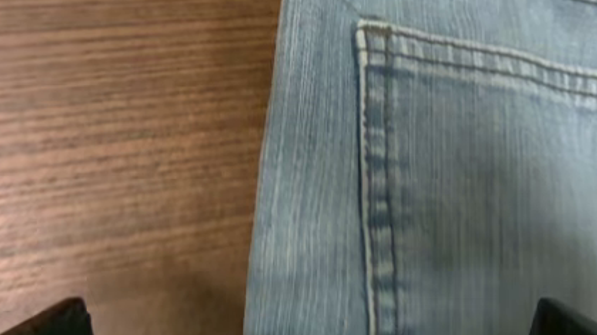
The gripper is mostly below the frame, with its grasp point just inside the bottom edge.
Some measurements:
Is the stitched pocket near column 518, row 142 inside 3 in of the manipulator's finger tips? No.
